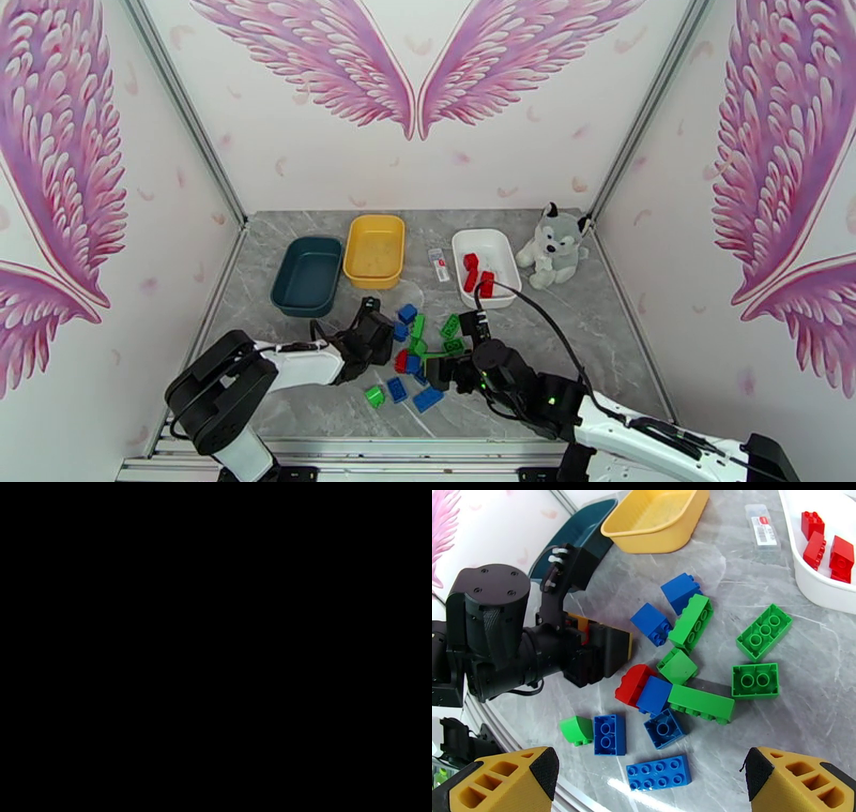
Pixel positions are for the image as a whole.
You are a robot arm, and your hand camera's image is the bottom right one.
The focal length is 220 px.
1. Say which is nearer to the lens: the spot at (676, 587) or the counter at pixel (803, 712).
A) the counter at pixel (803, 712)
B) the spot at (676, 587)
A
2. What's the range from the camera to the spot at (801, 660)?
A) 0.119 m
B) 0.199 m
B
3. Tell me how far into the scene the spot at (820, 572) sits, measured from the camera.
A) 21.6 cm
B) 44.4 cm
A
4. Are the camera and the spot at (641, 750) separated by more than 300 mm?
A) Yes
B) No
B
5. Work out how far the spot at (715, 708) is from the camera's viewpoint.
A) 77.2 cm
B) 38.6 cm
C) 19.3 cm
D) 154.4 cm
C
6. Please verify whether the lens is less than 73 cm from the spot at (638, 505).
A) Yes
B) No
A
